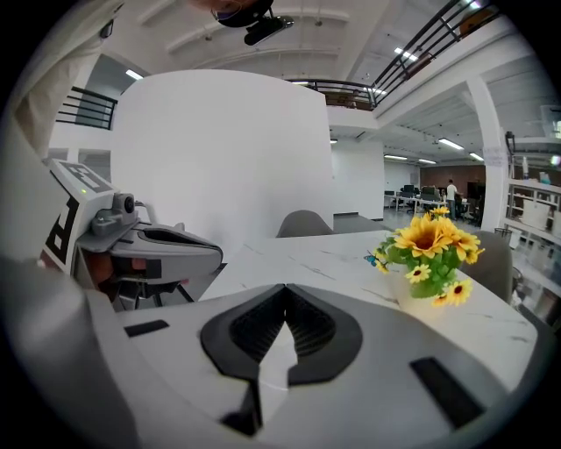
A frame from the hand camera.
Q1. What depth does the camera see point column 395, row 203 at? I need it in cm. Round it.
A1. 448

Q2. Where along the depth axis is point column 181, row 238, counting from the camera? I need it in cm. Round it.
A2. 13

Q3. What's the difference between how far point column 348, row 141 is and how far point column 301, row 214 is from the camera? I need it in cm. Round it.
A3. 259

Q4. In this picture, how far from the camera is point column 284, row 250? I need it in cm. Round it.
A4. 48

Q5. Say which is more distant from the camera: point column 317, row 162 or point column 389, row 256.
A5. point column 317, row 162

